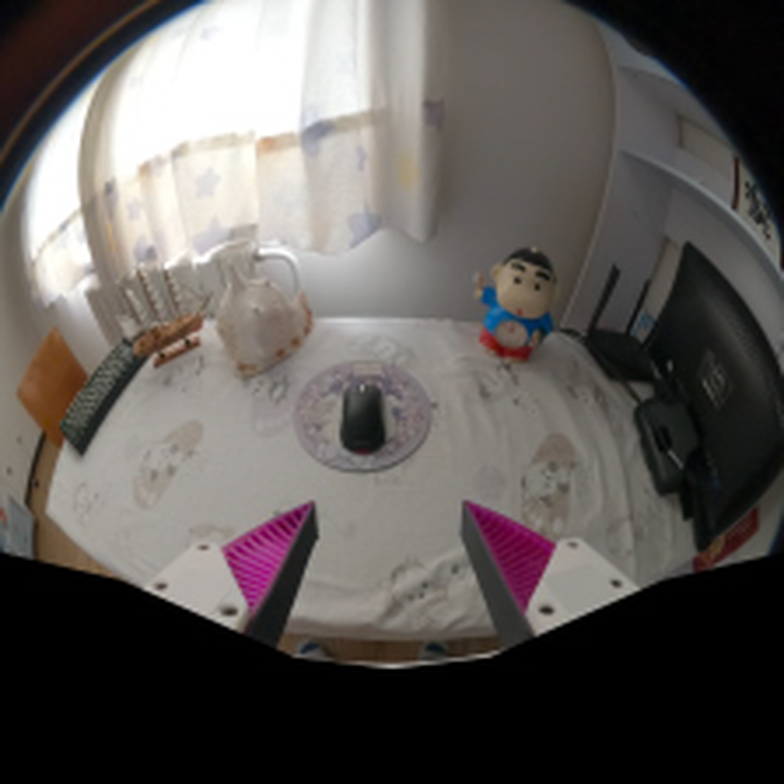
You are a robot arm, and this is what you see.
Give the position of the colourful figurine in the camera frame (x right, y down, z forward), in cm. [23.4, -12.9, 52.0]
